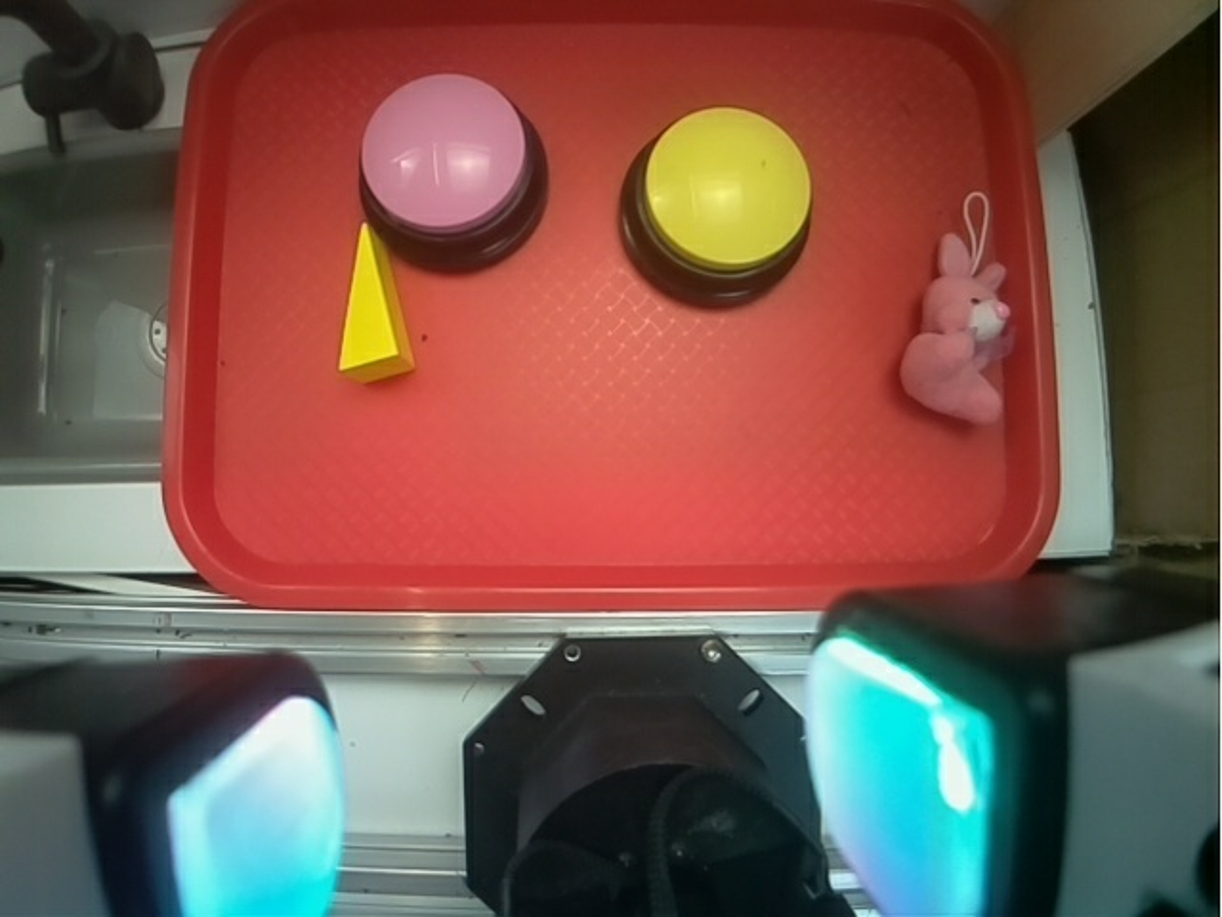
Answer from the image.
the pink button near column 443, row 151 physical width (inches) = 2.9
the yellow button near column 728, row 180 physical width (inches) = 2.9
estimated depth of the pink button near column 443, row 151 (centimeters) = 27.3
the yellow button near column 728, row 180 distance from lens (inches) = 10.7
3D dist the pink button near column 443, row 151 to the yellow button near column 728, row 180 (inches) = 5.0
